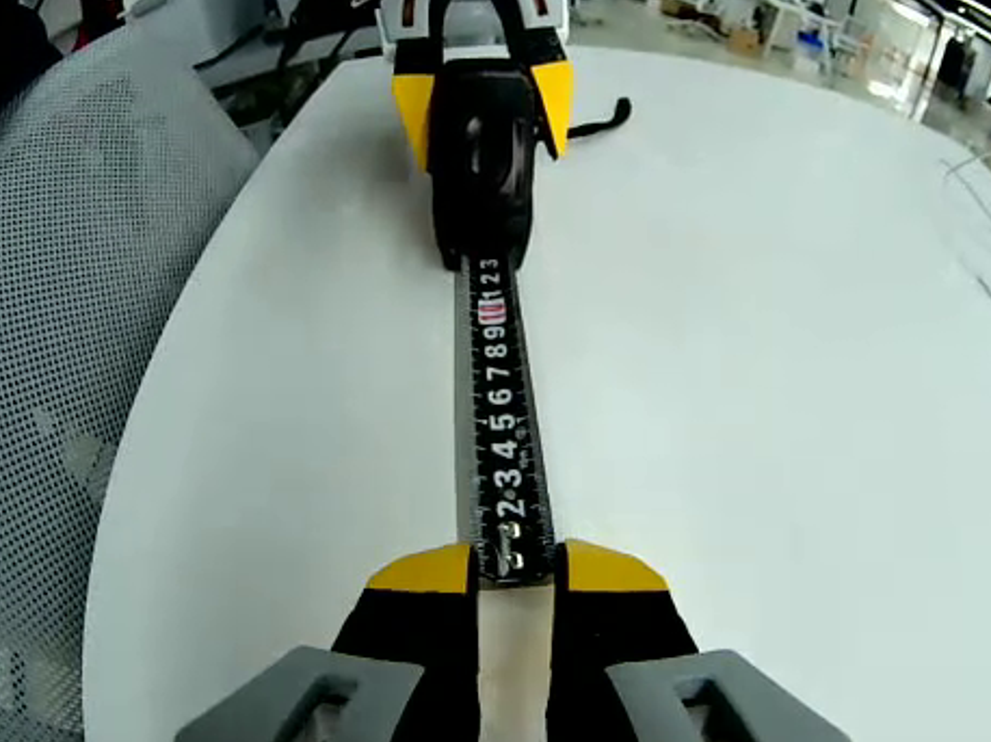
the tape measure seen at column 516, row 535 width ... 2.1cm
